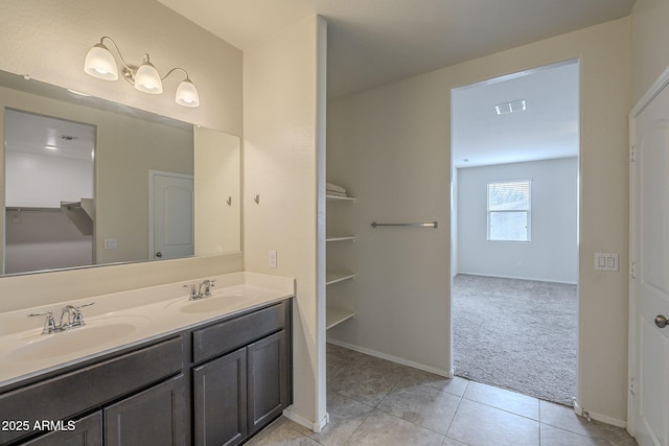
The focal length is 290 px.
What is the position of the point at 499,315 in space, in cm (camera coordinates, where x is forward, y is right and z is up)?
(405, 232, -131)

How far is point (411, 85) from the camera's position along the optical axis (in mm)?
2637

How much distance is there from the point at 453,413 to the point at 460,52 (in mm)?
2664

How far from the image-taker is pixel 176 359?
1.33m

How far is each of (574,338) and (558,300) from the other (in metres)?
1.92

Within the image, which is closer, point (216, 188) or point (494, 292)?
point (216, 188)

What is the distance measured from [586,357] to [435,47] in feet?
7.98

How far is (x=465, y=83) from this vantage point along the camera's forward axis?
237cm

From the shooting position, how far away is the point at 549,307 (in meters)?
4.43

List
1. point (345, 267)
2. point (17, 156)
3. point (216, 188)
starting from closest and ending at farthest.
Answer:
1. point (17, 156)
2. point (216, 188)
3. point (345, 267)

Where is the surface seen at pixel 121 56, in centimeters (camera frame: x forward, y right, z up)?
(161, -119, 93)

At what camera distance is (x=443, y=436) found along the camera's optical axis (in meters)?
1.77

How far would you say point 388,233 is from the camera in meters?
2.79

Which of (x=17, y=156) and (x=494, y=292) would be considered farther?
(x=494, y=292)

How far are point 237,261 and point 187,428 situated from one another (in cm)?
110

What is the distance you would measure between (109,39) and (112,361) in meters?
1.64

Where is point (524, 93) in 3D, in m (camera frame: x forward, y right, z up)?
(3.03, 2.00, 1.37)

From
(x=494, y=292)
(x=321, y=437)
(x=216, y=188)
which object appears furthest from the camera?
(x=494, y=292)

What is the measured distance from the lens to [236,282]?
2186mm

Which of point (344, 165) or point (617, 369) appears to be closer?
point (617, 369)

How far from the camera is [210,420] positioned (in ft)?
4.79

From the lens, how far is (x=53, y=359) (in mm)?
1011

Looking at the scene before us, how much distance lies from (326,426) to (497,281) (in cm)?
576
